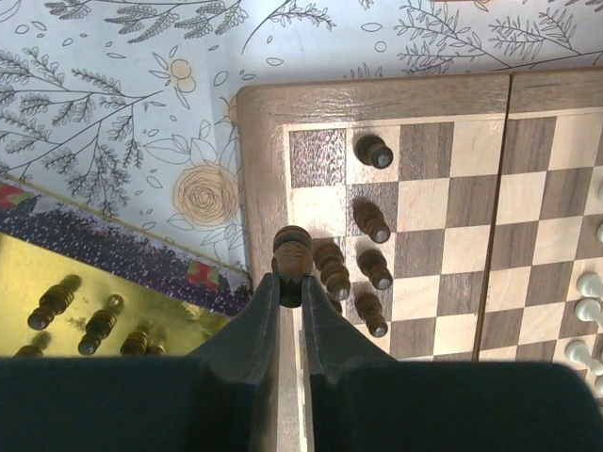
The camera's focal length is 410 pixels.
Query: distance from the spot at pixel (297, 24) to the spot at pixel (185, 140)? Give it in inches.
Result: 3
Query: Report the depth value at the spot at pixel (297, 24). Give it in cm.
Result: 21
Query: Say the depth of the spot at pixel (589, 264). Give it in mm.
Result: 259
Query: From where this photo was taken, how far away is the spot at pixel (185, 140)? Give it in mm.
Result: 229
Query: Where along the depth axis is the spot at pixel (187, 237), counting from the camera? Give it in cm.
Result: 25
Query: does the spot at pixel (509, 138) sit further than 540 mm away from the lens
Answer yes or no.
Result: No
